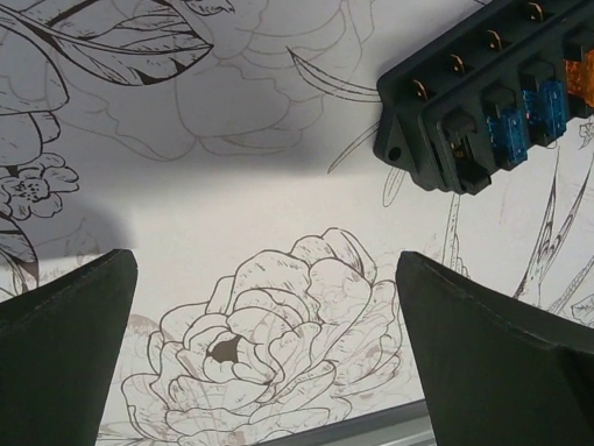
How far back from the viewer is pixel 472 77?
0.488 ft

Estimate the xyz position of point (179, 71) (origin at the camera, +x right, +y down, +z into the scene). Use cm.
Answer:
(-3.5, -4.5, 13.3)

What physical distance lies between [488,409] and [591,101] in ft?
0.381

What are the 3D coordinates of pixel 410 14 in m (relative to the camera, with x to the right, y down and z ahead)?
(0.038, -0.070, 0.153)

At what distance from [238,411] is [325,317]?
0.065 meters

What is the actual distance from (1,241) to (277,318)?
11.1cm

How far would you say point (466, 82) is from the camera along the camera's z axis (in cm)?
14.9

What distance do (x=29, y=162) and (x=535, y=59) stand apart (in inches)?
6.29

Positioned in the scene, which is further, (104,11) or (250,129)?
(250,129)

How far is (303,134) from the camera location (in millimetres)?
160

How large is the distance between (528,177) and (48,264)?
20.6cm

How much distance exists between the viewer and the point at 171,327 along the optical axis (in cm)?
18.1

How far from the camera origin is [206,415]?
216 mm

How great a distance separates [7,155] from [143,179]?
1.56 inches

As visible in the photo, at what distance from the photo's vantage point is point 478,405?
96mm

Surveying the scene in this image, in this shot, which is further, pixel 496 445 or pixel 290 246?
pixel 290 246

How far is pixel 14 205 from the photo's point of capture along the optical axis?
0.438ft

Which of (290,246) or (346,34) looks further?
(290,246)

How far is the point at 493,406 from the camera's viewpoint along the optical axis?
9.0 cm

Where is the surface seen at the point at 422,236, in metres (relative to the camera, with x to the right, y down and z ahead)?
(0.056, 0.006, 0.210)

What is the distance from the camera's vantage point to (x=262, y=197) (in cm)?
16.7

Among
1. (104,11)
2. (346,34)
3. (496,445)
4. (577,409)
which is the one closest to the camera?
(577,409)

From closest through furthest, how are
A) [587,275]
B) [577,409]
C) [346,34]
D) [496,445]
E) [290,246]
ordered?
[577,409], [496,445], [346,34], [290,246], [587,275]
